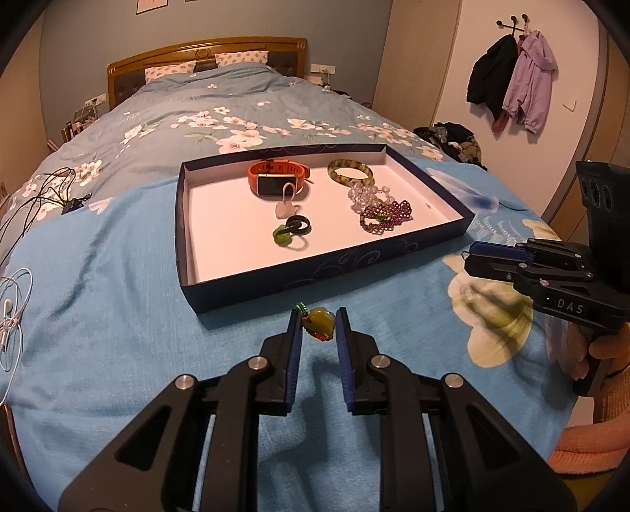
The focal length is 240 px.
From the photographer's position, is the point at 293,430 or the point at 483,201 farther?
the point at 483,201

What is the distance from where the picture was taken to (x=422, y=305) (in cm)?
18.3

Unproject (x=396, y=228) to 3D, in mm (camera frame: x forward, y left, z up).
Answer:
(248, -85, 28)

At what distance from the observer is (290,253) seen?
20.4 centimetres

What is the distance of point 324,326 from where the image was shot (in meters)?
0.12

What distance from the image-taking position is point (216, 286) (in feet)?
0.47

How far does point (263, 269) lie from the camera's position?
150mm

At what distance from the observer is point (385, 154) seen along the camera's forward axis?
35.5 cm

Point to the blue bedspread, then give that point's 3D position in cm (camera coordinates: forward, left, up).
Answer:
(118, 315), at (13.4, 15.2, -4.7)

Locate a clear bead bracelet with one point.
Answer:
[368,195]

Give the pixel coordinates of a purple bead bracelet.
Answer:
(384, 217)

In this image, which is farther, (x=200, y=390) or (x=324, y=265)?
(x=324, y=265)

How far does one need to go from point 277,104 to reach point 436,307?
43.51 inches

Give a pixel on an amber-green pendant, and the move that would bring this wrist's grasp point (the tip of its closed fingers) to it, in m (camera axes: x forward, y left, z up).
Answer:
(318, 324), offset (-0.009, -0.001, -0.001)

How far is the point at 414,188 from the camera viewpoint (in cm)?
31.9

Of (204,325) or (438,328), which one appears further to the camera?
(438,328)

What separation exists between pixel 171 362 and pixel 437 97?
7.383ft

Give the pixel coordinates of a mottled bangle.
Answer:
[351, 172]

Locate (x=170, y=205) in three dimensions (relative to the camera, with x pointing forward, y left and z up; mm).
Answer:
(230, 162, 54)

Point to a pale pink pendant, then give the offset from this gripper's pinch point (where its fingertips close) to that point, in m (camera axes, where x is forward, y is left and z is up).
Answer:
(284, 208), offset (0.101, 0.031, 0.080)

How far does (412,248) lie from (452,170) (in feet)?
1.04

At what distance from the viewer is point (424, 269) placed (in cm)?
21.0

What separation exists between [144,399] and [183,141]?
520 millimetres
